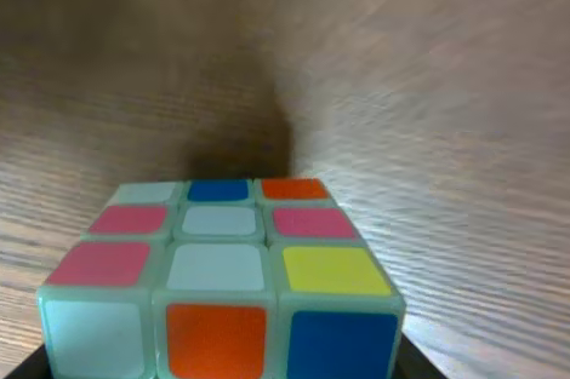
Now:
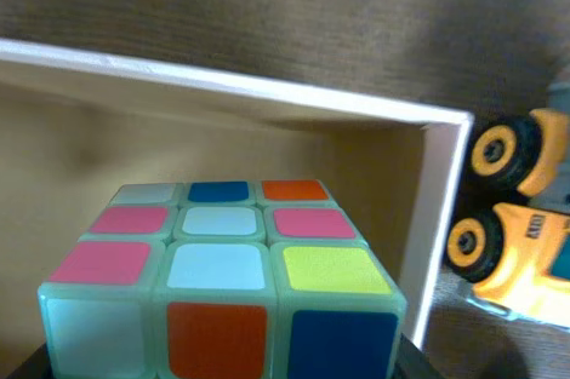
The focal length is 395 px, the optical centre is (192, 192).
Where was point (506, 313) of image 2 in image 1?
out of view
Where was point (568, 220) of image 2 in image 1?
out of view
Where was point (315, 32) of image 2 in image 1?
out of view
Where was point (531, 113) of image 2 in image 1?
out of view
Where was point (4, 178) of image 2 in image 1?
out of view
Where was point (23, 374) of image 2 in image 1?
on the gripper
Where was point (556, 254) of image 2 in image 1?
out of view
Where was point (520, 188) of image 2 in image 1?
out of view
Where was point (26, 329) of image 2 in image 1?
out of view
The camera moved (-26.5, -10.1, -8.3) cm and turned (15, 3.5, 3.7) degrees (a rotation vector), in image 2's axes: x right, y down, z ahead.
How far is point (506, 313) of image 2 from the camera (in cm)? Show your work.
Same point in image 1: out of view, so can't triangulate
Estimated depth ≈ 16.6 cm
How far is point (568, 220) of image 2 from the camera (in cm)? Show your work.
Same point in image 1: out of view, so can't triangulate
Estimated depth ≈ 14.2 cm
